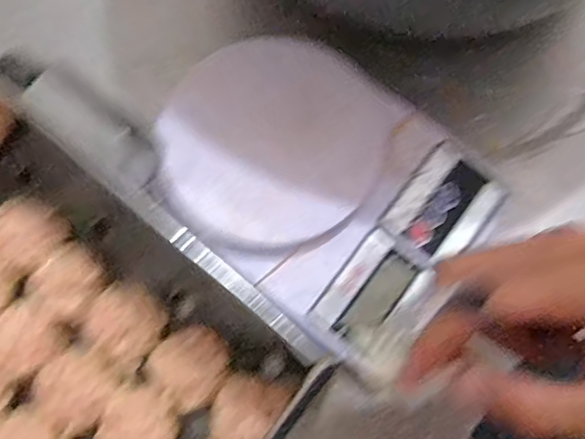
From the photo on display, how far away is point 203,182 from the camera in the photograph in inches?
13.04

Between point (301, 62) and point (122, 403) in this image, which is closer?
point (122, 403)

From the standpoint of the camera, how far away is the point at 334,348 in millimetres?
319

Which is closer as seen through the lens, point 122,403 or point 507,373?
point 507,373

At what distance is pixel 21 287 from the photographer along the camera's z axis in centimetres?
33.0

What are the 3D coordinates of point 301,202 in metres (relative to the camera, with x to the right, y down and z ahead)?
(0.006, -0.010, 0.330)

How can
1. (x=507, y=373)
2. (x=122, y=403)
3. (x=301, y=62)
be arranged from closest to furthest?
(x=507, y=373) → (x=122, y=403) → (x=301, y=62)

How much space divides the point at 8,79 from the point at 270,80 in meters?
0.147

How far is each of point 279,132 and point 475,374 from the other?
0.189 metres

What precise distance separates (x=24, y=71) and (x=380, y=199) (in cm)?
21.6

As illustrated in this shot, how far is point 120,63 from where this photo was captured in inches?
15.53

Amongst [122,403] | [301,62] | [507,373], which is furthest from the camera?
[301,62]

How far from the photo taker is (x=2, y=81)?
1.009ft

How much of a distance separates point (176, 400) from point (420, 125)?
0.725 ft

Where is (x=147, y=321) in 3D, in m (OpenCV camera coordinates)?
(-0.084, 0.059, 0.319)

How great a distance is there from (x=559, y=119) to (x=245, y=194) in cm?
22.7

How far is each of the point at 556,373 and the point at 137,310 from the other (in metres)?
0.226

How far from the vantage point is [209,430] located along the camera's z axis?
0.301m

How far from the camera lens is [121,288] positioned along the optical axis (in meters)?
0.325

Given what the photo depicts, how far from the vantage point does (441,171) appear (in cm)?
33.9

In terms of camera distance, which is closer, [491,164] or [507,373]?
[507,373]

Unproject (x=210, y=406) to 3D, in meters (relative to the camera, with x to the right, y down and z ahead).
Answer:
(-0.046, 0.105, 0.306)

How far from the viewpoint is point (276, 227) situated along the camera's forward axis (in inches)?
12.83
